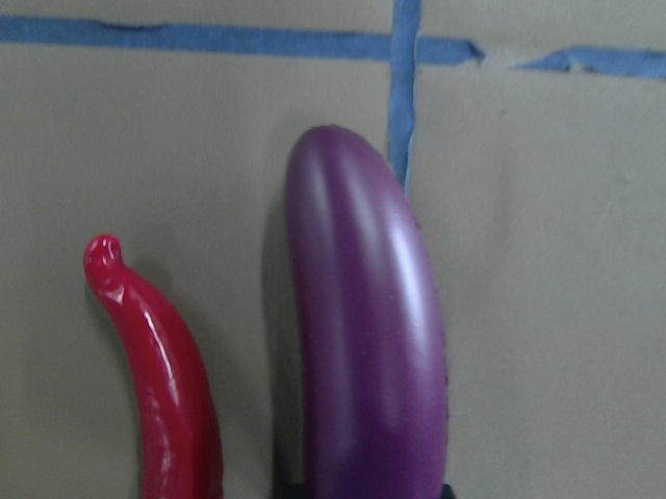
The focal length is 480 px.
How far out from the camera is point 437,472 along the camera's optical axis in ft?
0.392

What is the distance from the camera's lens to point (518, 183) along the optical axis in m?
0.168

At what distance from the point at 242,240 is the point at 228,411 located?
5.8cm

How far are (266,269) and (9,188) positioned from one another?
95 mm

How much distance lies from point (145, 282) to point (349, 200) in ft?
0.240

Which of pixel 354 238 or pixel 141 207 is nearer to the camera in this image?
pixel 354 238

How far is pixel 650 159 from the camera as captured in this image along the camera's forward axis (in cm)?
16.8

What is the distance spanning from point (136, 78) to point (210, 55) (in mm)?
27

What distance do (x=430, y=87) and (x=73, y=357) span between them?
0.155m

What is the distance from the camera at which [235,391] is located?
164mm

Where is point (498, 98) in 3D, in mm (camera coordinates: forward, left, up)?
(170, -58, 54)

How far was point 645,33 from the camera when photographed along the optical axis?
0.560 ft

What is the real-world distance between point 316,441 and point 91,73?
146 mm

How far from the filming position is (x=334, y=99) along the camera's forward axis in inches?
6.68

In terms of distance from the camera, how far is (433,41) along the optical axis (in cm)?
17.1

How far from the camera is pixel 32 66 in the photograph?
0.171 metres

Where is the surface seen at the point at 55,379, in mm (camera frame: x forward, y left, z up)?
(165, 95, -44)

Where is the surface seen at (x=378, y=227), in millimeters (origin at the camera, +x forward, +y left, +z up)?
(126, -12, 7)

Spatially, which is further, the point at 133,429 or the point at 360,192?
the point at 133,429

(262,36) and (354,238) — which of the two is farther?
(262,36)

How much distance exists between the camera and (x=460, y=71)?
0.170 metres
